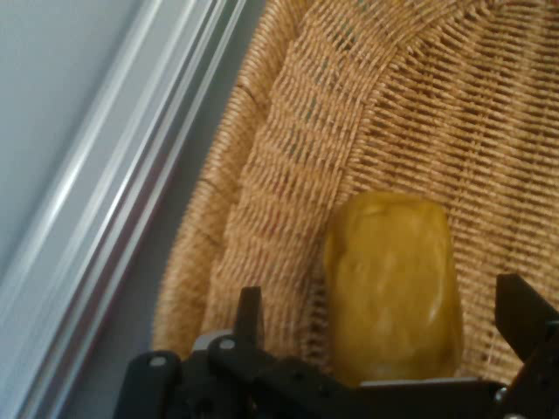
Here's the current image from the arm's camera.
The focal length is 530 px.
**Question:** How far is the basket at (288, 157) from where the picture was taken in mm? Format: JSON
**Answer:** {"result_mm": 270}

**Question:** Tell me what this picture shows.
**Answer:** A shiny, yellow-brown, rounded blocky object sits in a woven wicker basket near a black gripper, with a silvery rail along the left side.

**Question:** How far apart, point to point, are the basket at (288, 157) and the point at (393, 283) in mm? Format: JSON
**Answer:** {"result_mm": 89}

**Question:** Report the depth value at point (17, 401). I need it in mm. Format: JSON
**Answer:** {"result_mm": 319}

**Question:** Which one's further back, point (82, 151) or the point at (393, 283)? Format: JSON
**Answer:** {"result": "point (82, 151)"}

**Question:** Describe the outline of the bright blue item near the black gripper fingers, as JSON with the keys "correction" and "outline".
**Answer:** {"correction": "The item near the gripper fingers is yellow-brown, not bright blue.", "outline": "roughly rectangular with rounded corners"}

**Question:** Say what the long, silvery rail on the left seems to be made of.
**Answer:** It seems to be made of metal, perhaps aluminium.

